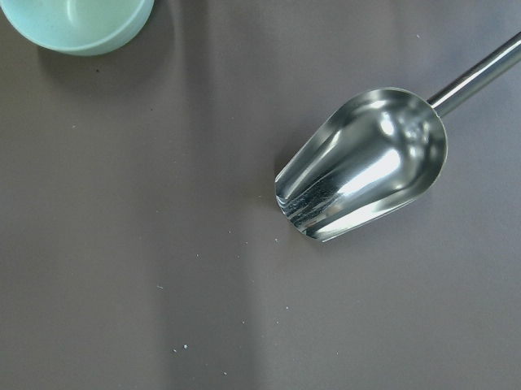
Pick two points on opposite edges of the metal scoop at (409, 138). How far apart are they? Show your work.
True span ≈ 8.6 cm
Edge pixels: (385, 88), (431, 185)
Apparent span = √((431 - 385)² + (185 - 88)²) = 107 px
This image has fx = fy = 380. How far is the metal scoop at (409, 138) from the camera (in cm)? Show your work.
Distance from the camera = focal length × true span / apparent span = 380 × 8.6 / 107 = 30.5 cm
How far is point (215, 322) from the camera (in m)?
0.35
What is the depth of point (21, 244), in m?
0.37
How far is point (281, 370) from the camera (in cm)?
34.7
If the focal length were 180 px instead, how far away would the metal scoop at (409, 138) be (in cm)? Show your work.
Distance from the camera = focal length × true span / apparent span = 180 × 8.6 / 107 = 14.5 cm
